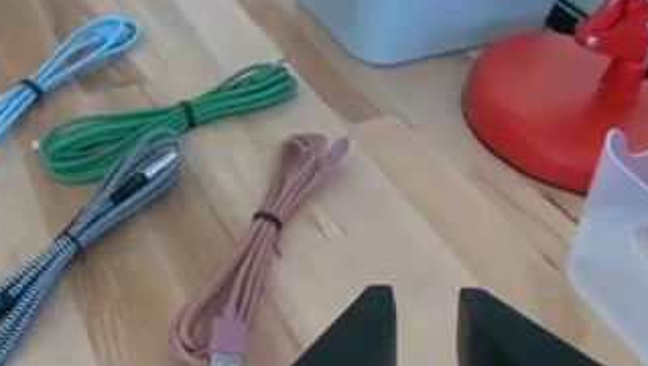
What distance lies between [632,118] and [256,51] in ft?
0.82

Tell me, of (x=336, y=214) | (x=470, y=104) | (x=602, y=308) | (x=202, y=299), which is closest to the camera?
(x=202, y=299)

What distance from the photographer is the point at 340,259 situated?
0.33 m

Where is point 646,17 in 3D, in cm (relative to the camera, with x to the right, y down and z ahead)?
(19.2, -9.8, 38.6)

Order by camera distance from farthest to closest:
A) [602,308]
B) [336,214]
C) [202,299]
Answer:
1. [336,214]
2. [602,308]
3. [202,299]

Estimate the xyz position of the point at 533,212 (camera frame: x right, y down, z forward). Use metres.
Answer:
(0.118, 0.017, 0.369)

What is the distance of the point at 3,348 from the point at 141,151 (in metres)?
0.12

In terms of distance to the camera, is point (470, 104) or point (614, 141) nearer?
point (614, 141)

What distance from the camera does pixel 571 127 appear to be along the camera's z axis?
390 mm

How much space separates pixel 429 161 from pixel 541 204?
0.226ft

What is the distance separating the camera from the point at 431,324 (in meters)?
0.30

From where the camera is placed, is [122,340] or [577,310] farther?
[577,310]

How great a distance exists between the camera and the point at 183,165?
37.0cm

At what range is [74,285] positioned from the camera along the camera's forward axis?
0.993 feet

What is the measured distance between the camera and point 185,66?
0.44 meters

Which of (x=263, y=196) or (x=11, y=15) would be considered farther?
(x=11, y=15)

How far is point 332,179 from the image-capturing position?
1.226 feet

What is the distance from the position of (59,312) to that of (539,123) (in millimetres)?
276

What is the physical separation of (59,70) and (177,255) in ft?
0.55

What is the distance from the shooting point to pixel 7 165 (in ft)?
1.17

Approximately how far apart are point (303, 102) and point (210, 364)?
20.5cm

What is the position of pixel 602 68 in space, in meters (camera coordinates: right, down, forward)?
(0.188, -0.077, 0.440)

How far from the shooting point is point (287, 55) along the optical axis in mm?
462
